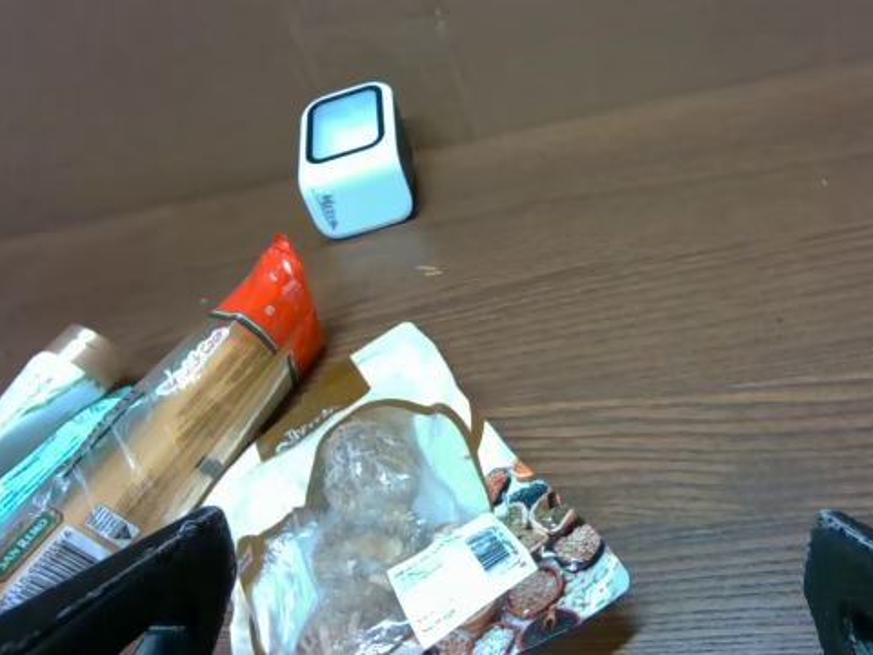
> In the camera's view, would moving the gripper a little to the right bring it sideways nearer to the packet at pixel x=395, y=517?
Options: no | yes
no
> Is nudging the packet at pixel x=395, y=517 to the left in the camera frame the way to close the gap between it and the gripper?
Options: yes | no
no
